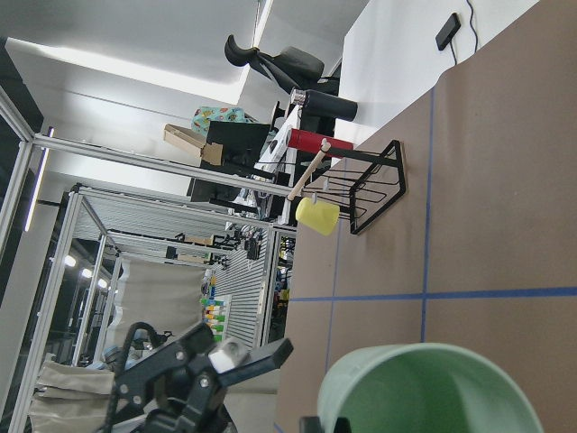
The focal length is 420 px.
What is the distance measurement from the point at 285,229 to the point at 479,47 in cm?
138.9

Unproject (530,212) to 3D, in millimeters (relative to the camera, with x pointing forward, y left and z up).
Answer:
(532, -309, 3)

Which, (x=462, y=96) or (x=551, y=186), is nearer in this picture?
(x=551, y=186)

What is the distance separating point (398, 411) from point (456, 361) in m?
0.060

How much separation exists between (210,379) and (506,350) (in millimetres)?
388

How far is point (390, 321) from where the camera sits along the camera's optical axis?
31.69 inches

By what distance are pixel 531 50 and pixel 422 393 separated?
0.550 m

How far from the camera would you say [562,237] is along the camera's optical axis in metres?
0.482

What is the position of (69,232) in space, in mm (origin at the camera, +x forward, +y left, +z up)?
(1886, 994, -78)

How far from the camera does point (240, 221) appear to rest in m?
2.091

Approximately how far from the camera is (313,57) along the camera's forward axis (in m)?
2.867

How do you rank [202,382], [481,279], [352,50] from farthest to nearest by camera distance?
[352,50] > [481,279] > [202,382]

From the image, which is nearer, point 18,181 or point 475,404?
point 475,404

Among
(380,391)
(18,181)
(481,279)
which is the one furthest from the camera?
(18,181)

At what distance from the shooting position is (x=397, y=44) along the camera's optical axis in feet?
4.064

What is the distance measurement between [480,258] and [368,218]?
37.9 centimetres

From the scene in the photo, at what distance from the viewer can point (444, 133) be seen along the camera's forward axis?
2.427 ft

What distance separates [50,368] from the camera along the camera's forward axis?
1.712 metres

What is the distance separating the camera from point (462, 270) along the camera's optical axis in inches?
24.99

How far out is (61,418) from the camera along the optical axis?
1.607m

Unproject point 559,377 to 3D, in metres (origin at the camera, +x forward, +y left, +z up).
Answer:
(0.454, -0.297, -0.178)

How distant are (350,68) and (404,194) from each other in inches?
36.49

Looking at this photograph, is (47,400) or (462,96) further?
(47,400)
